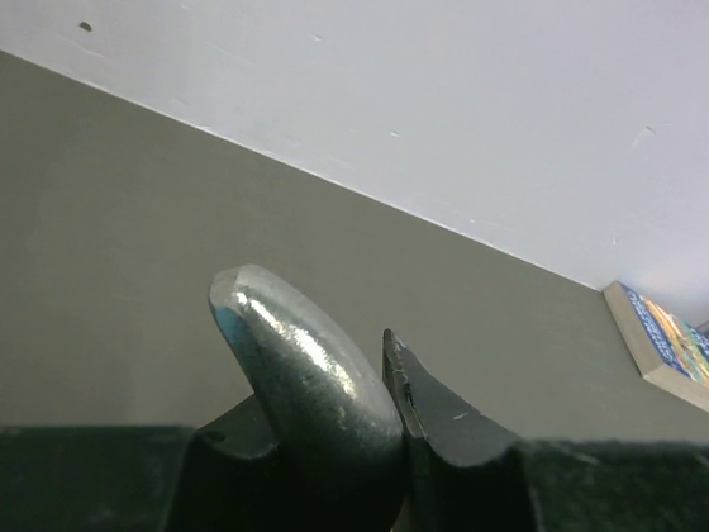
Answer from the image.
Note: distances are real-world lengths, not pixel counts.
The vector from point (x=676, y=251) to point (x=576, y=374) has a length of 10 inches.
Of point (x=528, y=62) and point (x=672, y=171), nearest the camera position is point (x=528, y=62).
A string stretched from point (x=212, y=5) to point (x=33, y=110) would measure 5 inches.
